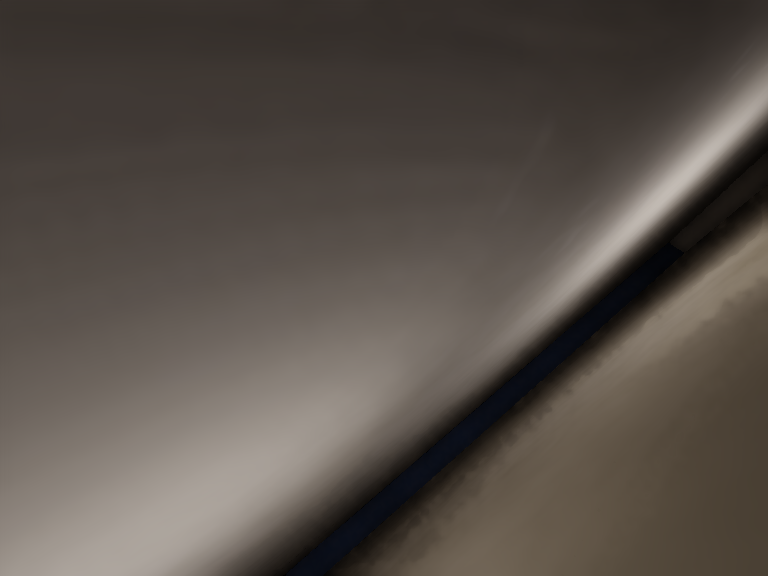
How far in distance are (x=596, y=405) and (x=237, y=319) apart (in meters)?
0.393

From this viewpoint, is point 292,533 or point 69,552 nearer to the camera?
point 69,552

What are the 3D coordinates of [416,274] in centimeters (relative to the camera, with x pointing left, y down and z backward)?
(-1.4, -0.6, -14.4)

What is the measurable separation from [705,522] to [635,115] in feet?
0.571

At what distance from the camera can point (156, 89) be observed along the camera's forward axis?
1.85 inches

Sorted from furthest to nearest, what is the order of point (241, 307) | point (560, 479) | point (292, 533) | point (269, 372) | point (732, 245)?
point (732, 245) → point (292, 533) → point (560, 479) → point (269, 372) → point (241, 307)

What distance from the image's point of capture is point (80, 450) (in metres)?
0.090

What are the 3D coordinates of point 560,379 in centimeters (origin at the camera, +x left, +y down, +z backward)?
(-53.1, 27.5, -103.8)

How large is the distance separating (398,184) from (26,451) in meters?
0.109

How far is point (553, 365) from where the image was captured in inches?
84.46

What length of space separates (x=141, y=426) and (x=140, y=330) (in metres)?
0.043

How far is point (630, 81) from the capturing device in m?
0.140

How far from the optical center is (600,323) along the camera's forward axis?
88.41 inches

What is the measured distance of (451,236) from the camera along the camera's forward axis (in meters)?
0.139

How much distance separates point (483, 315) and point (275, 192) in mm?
244

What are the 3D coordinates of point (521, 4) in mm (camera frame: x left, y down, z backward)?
(-30, -63, -76)

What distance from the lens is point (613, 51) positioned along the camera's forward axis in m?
0.115

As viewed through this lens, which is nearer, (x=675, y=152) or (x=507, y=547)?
(x=507, y=547)

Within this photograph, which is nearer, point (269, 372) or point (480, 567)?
point (269, 372)

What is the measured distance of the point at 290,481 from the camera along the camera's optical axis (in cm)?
27.7

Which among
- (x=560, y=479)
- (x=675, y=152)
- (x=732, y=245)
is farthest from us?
(x=732, y=245)

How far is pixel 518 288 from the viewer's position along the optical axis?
0.298 meters
